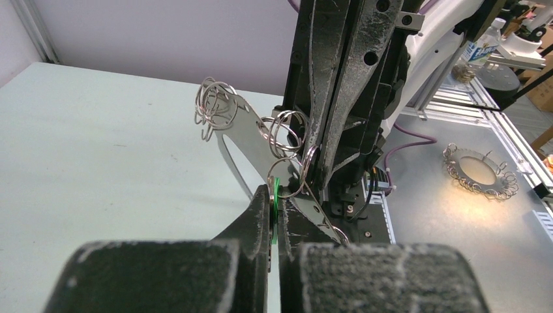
**depth check: the spot at <275, 207> beyond pixel <60, 116>?**
No

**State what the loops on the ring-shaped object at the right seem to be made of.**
Metal wire

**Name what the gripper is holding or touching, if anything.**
A thin green item between its fingertips

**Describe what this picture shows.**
A dark gripper reaches toward a flat metallic piece with wire rings beside a black upright mechanism, with a pale flat surface on the left and a ring with wire loops lying on a grey surface on the right.

